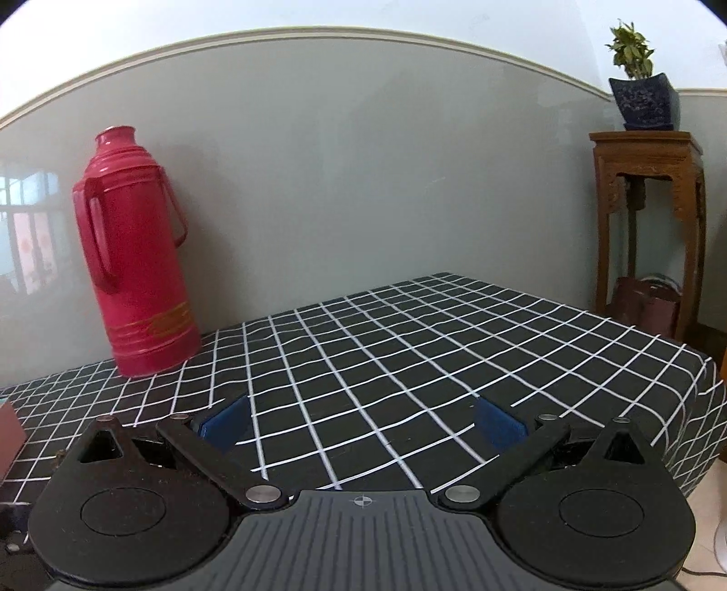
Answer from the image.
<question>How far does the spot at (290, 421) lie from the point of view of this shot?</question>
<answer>280 millimeters</answer>
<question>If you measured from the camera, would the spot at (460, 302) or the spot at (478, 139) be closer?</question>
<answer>the spot at (460, 302)</answer>
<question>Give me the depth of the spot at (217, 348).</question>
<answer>461 millimeters</answer>
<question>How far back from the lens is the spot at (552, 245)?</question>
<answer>823 millimeters</answer>
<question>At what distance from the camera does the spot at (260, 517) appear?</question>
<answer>50 millimeters</answer>
